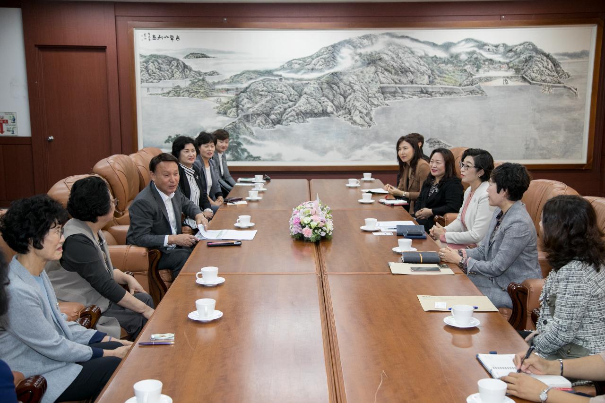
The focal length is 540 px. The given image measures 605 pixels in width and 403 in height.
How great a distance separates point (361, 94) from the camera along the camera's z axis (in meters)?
7.16

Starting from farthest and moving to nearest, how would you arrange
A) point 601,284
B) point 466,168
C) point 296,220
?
point 466,168 > point 296,220 > point 601,284

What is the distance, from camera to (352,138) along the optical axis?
7262 millimetres

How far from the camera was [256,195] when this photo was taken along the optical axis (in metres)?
4.79

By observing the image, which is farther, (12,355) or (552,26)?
(552,26)

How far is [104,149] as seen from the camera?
23.9 feet

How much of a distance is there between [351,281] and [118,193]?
8.17 feet

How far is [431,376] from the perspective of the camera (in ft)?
5.32

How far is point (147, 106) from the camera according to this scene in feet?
23.4

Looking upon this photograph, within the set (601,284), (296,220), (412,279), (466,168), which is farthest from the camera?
(466,168)

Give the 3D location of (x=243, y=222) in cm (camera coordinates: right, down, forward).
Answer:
(-40, 14, 366)

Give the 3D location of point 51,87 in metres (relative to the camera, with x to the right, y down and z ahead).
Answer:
(-3.30, -1.50, 7.14)

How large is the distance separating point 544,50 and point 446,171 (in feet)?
11.6

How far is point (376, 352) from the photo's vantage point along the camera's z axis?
178cm

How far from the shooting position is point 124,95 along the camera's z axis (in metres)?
7.11

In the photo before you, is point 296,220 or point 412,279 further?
point 296,220

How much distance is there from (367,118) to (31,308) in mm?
5783

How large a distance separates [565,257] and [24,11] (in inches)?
280

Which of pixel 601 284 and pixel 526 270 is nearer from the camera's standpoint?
pixel 601 284

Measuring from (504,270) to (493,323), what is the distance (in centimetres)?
99

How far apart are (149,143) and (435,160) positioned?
4.10 meters

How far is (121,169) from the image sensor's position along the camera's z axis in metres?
4.41

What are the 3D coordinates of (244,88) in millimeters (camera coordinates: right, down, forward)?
(-761, -1491, 7133)
